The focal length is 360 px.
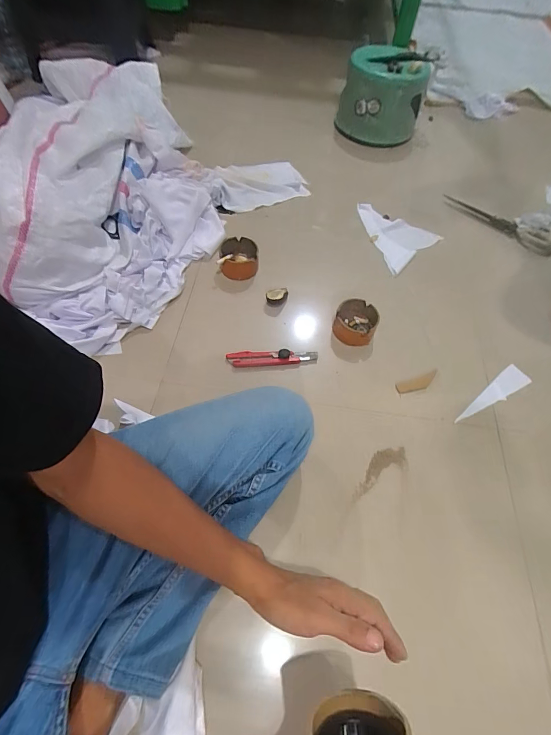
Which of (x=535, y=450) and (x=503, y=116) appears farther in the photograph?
(x=503, y=116)

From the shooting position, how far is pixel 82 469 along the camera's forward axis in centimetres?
35.8

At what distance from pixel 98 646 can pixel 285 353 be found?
0.489 metres

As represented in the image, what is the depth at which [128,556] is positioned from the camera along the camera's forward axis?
1.331ft

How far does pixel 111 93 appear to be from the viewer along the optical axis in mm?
914

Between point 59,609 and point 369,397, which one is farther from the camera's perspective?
point 369,397

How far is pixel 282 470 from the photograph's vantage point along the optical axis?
1.532 feet

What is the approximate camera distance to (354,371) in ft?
2.256

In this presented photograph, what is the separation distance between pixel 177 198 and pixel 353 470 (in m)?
0.689

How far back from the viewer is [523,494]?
58.5 cm

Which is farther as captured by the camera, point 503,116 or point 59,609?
point 503,116

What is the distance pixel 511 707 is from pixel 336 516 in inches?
11.36

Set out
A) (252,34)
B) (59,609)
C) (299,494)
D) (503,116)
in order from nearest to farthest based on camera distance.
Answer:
(59,609), (299,494), (503,116), (252,34)

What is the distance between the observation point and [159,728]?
0.392 meters

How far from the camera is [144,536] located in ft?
1.231

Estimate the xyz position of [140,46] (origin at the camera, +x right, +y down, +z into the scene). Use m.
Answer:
(-0.554, -1.317, 1.487)

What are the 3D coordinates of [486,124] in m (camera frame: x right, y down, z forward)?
(0.797, -0.919, 1.372)

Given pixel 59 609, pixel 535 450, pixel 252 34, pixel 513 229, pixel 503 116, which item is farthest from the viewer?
pixel 252 34

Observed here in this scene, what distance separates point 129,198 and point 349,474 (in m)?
0.713

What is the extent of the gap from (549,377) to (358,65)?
3.353 ft

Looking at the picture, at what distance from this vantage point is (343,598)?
1.195ft

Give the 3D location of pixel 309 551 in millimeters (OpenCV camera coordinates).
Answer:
(50, 270, 532)

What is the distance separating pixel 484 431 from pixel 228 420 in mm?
462
